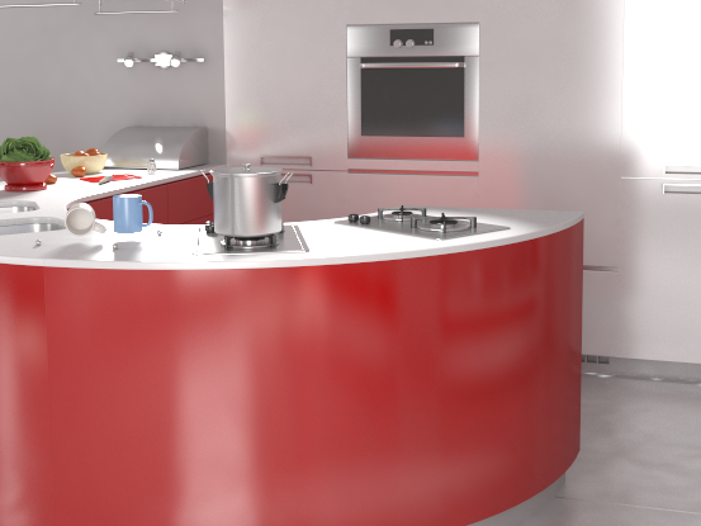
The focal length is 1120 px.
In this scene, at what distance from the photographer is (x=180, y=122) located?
529cm

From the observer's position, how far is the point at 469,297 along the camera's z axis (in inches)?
119

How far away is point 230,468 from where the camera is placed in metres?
2.87

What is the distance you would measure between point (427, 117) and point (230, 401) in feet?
7.82

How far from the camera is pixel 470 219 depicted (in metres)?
3.23

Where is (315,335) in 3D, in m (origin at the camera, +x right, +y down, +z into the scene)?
(-0.09, 0.18, 2.84)

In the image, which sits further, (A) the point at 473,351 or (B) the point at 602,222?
(B) the point at 602,222

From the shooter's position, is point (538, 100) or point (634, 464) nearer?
point (634, 464)

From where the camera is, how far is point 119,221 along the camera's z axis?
3.09 meters

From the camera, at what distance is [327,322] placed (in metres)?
2.85

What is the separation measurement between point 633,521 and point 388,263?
118 cm

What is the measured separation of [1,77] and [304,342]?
3.36 metres

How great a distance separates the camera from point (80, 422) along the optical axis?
2.88 meters

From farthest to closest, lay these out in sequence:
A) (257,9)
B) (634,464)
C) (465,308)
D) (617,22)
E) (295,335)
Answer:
(257,9)
(617,22)
(634,464)
(465,308)
(295,335)

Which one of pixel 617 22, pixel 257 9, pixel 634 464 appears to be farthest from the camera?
pixel 257 9

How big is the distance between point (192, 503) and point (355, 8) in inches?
107

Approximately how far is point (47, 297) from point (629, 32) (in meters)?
2.78

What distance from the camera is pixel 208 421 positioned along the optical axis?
9.34ft

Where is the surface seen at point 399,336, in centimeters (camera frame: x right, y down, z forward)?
(13, 19, 293)

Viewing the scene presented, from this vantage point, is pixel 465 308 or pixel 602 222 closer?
pixel 465 308

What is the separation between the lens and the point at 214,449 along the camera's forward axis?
2.86 meters

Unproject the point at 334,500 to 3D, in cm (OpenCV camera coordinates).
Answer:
(-4, 61, 294)

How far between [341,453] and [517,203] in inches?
86.7
